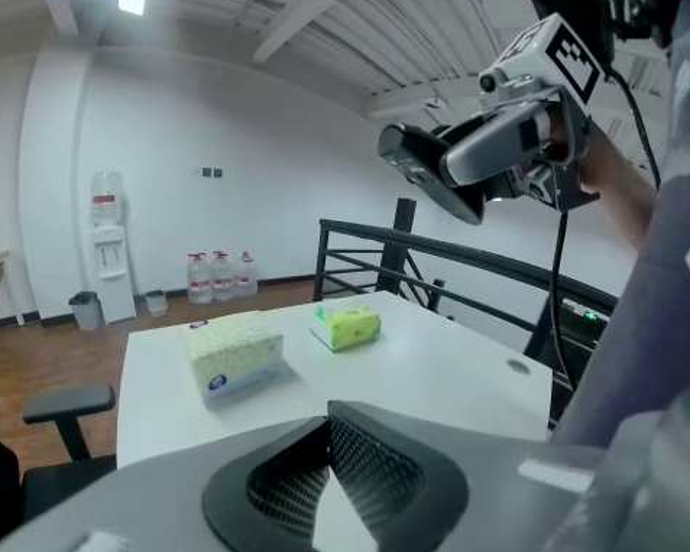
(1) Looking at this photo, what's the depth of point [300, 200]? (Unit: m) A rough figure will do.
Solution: That's 2.69 metres.
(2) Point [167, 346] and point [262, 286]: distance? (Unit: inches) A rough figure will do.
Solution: Around 96 inches.
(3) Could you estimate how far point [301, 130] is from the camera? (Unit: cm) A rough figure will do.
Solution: Roughly 246 centimetres.
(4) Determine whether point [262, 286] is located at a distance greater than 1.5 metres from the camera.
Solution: yep
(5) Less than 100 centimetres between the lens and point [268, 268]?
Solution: nope
